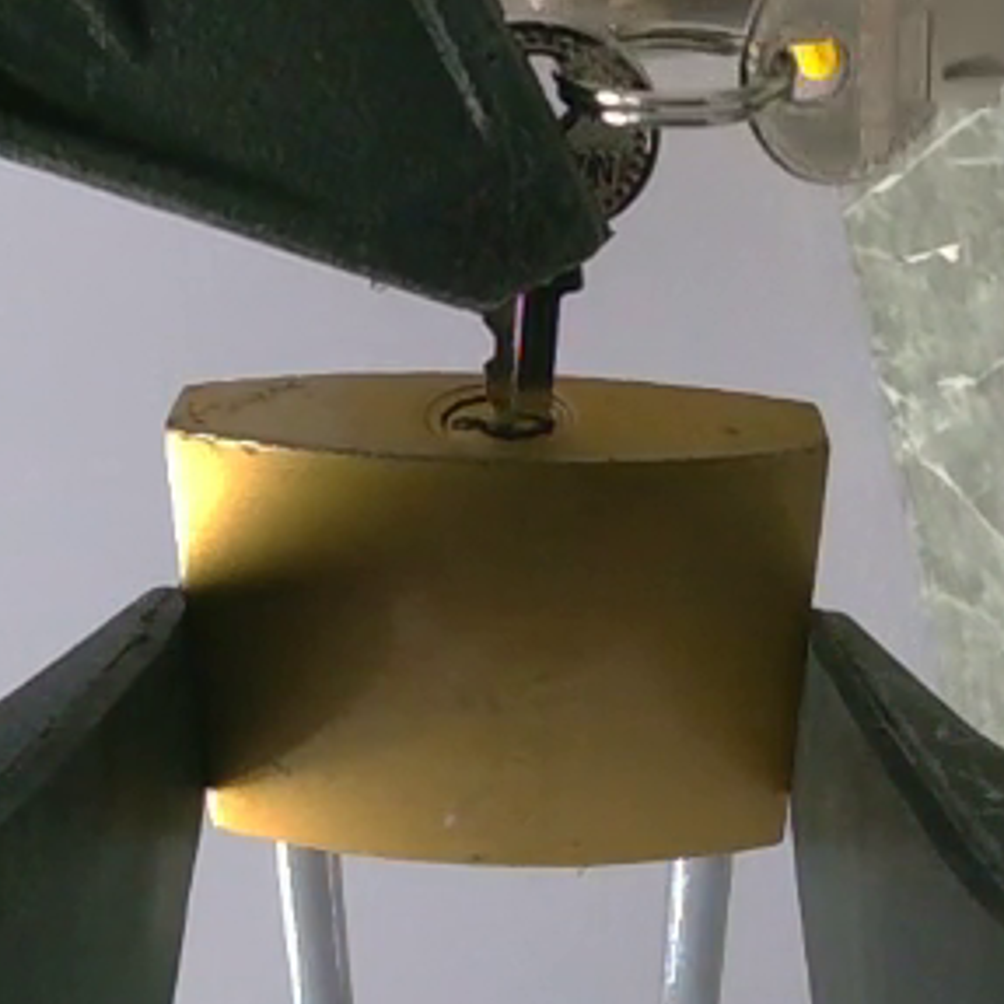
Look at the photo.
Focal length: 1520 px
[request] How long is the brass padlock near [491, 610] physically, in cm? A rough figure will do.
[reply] 6 cm
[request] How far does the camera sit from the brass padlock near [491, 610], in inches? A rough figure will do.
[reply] 5 in
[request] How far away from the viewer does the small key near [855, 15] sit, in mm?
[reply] 125 mm
